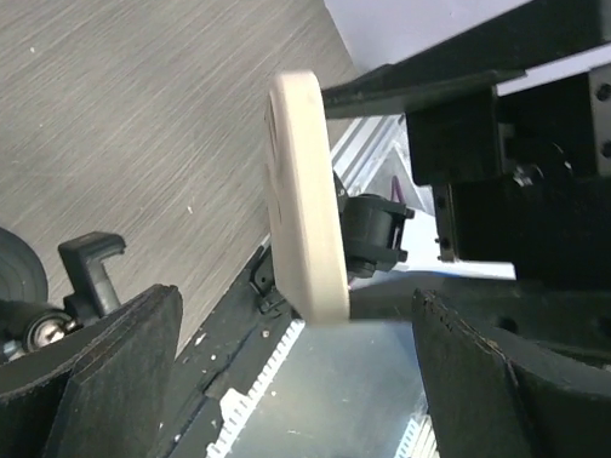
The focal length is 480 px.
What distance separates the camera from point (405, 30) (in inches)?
26.59

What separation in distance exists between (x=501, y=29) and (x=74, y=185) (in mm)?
361

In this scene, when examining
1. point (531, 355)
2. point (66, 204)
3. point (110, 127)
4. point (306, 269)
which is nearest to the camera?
point (531, 355)

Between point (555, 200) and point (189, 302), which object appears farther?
point (189, 302)

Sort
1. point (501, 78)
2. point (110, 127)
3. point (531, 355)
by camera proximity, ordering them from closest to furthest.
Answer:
point (531, 355), point (501, 78), point (110, 127)

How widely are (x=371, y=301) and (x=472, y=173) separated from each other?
0.238 ft

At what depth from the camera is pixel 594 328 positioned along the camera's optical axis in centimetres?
15.8

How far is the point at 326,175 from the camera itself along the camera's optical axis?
12.5cm

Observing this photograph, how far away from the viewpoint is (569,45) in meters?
0.15

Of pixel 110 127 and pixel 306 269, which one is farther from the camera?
pixel 110 127

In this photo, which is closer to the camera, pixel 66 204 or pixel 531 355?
pixel 531 355

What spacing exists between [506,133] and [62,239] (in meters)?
0.35

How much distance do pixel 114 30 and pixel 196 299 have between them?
27.0 cm

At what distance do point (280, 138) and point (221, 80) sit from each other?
0.43 metres

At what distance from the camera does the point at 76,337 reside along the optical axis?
0.10 meters

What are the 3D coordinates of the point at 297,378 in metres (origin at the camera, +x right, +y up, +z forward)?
(-0.010, -0.192, 0.608)

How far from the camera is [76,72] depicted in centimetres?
40.6

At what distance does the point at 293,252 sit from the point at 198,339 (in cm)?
40.0

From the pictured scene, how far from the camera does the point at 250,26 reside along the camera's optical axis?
0.55 meters

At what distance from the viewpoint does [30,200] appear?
380 millimetres

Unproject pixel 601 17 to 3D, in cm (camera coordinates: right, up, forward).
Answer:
(9.1, 6.5, 14.5)

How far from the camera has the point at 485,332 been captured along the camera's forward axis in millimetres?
102

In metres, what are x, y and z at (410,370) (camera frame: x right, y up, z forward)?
(0.180, -0.242, 0.812)
